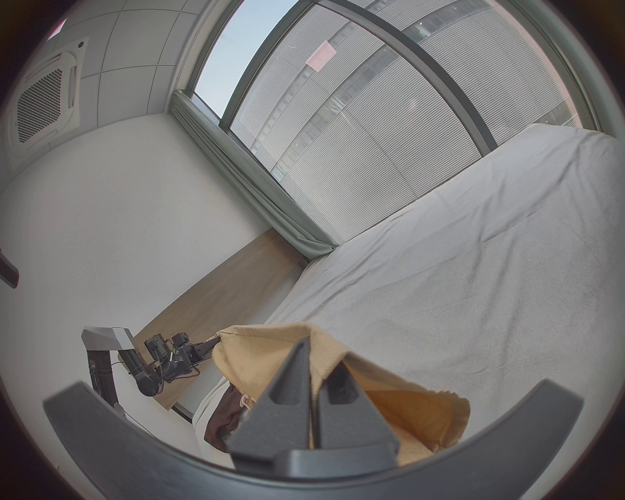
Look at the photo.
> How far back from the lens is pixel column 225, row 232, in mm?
About 1251 millimetres.
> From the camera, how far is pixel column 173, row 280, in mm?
Its depth is about 860 millimetres.
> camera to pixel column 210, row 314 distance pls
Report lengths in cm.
I'd estimate 88.4 centimetres.
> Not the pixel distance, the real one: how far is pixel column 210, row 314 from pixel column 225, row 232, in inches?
Best guess: 25.4 inches.
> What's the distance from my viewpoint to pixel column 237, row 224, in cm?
Its depth is about 134.8 centimetres.
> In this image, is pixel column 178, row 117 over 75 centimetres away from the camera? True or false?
True
